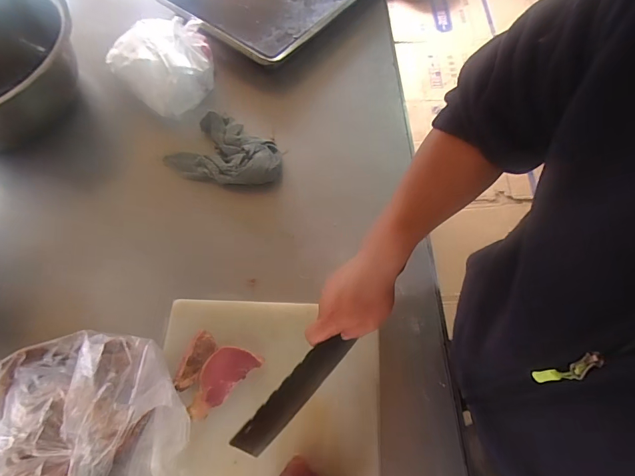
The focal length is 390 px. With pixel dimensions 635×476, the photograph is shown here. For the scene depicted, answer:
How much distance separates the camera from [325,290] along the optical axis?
0.460 metres

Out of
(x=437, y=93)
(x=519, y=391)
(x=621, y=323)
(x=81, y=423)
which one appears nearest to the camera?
(x=621, y=323)

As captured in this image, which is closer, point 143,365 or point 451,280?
point 143,365

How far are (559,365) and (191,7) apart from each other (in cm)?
105.2

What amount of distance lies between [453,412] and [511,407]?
0.701ft

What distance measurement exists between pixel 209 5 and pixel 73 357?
2.785 feet

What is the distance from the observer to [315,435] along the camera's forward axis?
1.702ft

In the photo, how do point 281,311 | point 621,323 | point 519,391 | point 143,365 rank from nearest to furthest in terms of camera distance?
point 621,323, point 519,391, point 143,365, point 281,311

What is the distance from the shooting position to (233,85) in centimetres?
84.6

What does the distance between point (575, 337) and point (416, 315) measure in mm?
331

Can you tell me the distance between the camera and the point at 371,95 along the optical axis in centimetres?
78.6

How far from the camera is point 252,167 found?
0.679m

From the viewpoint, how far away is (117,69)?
2.529 ft

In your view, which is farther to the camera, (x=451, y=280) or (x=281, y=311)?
(x=451, y=280)

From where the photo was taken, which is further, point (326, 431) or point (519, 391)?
point (326, 431)

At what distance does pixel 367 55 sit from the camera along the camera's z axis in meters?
0.849

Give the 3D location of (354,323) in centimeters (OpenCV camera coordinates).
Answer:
(4.2, 9.8, 44.2)

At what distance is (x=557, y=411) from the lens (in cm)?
28.2

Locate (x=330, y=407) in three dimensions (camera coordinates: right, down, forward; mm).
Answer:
(18, 237, 542)

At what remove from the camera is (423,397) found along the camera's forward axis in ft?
1.789

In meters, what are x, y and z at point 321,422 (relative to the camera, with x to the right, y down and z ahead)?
(0.005, 0.253, 0.530)

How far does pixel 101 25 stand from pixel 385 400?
1.025 meters

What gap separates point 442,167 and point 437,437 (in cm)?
36.6
